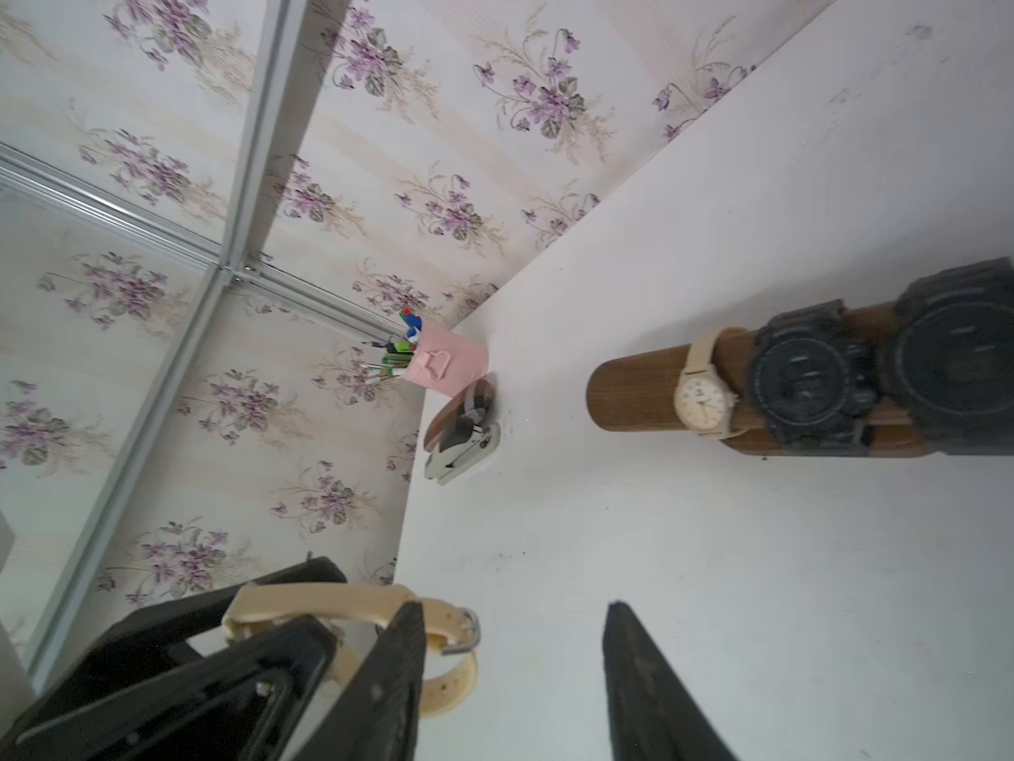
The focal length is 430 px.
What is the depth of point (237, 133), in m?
0.56
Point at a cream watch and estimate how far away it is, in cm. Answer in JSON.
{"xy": [704, 400], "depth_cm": 24.1}
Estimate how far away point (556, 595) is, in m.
0.40
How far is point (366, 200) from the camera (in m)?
0.64
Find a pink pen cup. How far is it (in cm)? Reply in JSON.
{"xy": [449, 363], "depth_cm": 62.6}
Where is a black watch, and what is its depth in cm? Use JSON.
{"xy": [811, 390], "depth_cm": 19.6}
